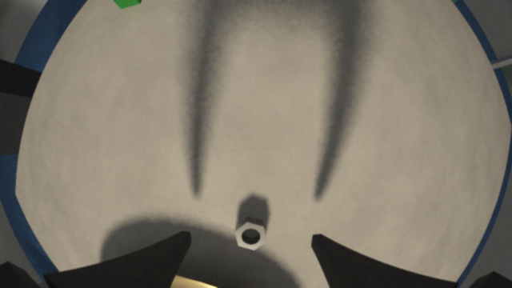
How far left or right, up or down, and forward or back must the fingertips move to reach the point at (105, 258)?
Left by 151 mm, down by 57 mm and forward by 17 mm
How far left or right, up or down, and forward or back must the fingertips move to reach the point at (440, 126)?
Right by 188 mm, up by 77 mm and forward by 16 mm
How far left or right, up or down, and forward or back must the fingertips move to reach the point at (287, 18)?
Right by 27 mm, up by 156 mm and forward by 17 mm
